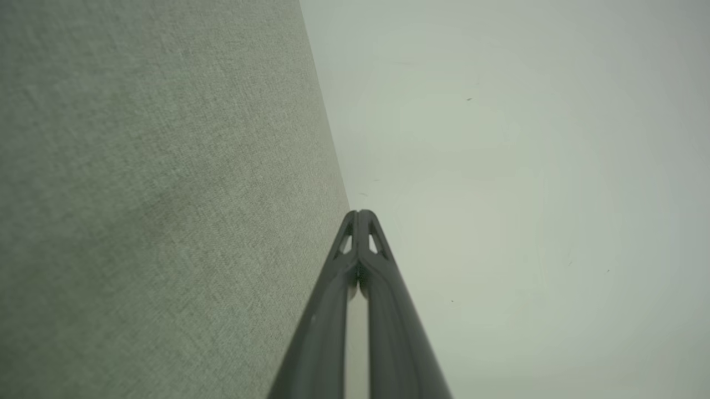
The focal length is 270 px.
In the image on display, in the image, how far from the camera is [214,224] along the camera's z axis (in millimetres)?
137

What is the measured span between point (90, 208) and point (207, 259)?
5.4cm

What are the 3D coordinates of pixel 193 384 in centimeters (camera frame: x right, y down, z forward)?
(-7.0, 8.4, 11.6)

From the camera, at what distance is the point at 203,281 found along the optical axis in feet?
0.414

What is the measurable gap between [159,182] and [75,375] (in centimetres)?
6.8

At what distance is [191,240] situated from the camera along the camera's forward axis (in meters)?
0.122

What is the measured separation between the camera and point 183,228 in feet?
0.389

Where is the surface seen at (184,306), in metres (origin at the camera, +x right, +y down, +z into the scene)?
(-0.073, 0.049, 0.116)

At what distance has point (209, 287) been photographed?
5.13 inches

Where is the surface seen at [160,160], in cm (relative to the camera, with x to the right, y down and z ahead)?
(-8.0, -1.3, 11.2)

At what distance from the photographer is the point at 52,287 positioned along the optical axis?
0.075m

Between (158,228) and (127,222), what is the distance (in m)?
0.012

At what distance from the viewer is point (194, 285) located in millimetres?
122

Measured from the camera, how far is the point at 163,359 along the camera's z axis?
0.345 feet

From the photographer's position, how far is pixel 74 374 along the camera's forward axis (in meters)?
0.077
